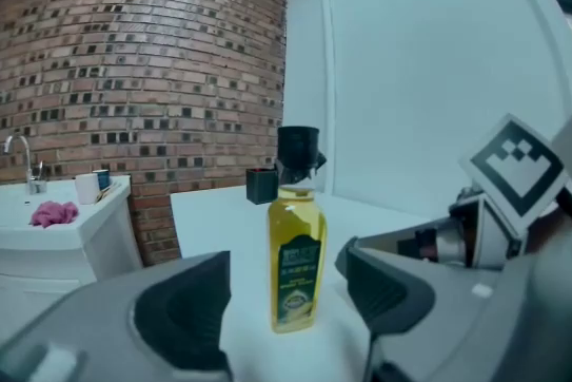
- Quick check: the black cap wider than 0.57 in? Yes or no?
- Yes
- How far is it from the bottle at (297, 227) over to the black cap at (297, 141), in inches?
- 2.4 in
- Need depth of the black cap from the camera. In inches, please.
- 4.3 in
